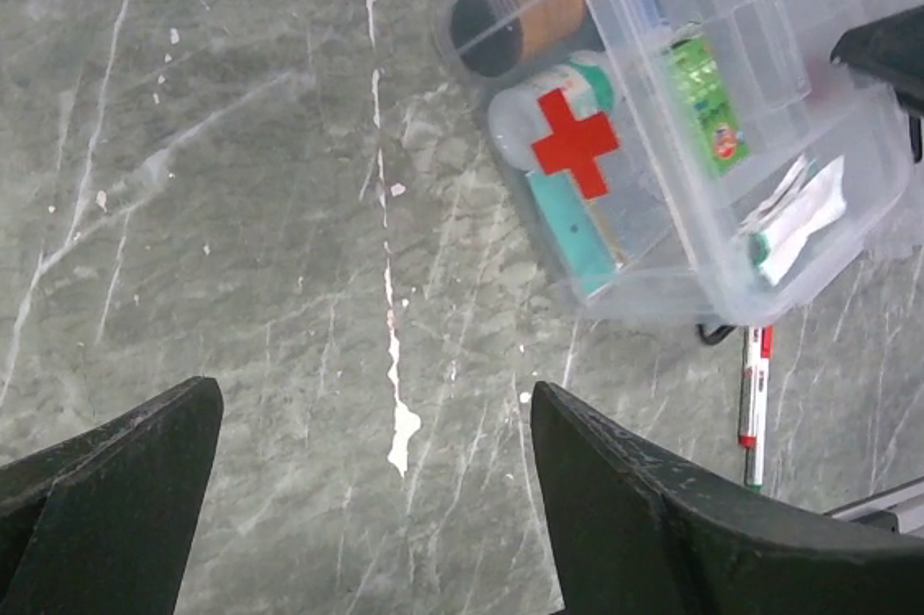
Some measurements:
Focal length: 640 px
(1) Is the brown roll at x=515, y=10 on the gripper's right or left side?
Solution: Right.
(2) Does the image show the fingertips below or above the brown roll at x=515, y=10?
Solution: Below.
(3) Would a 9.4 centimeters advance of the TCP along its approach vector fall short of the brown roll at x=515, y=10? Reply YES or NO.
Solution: YES.
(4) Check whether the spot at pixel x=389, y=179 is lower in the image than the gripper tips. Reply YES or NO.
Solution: NO.
